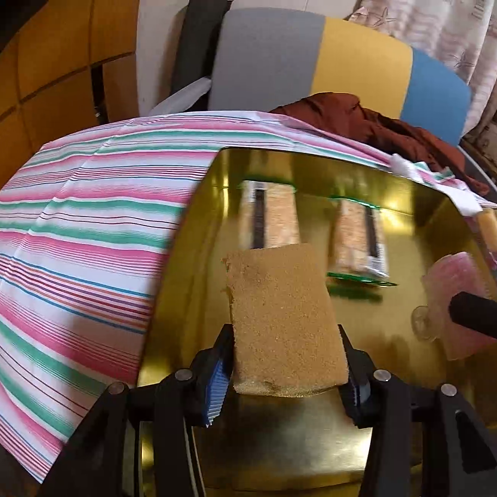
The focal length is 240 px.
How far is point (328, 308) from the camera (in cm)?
9.9
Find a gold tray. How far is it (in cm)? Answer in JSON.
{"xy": [421, 199], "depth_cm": 24.3}
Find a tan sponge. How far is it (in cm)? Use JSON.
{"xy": [283, 317], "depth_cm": 9.4}
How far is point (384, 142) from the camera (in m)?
0.449
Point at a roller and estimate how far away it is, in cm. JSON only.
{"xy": [451, 275], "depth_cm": 11.8}
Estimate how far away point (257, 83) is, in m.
0.671
